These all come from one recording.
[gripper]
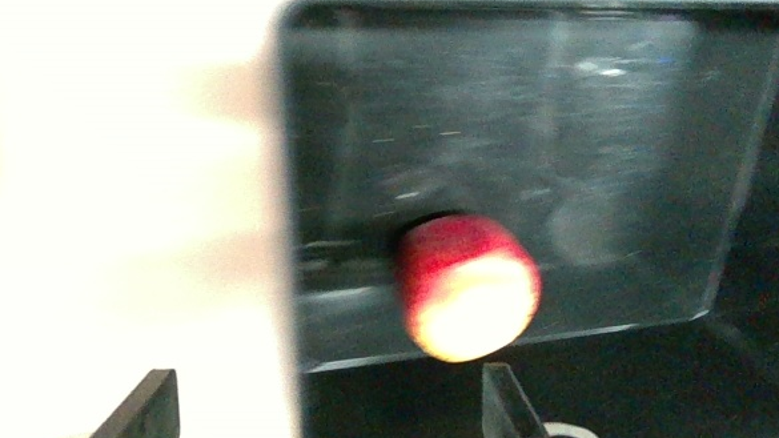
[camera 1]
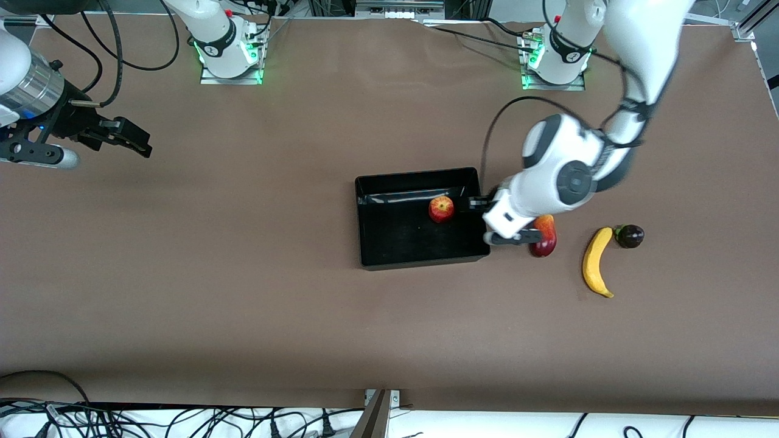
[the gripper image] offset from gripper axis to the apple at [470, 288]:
62 mm to the right and 2 mm up
